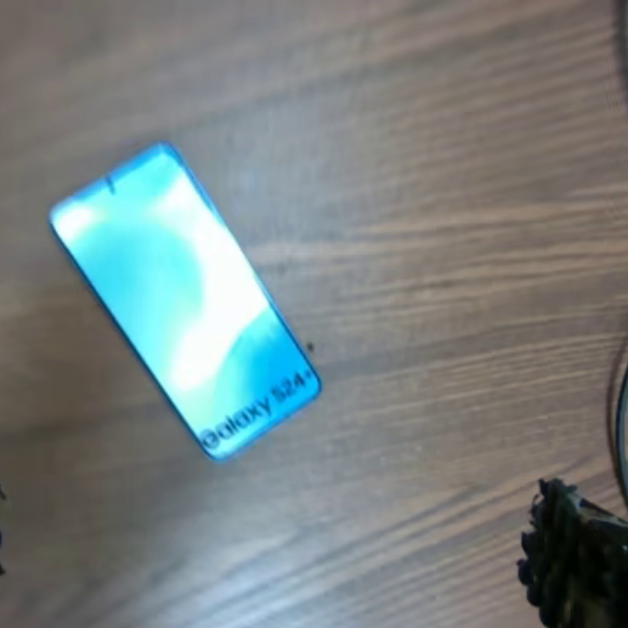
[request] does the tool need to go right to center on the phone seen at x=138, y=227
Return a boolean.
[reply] False
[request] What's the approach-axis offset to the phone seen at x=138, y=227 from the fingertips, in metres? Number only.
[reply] 0.21
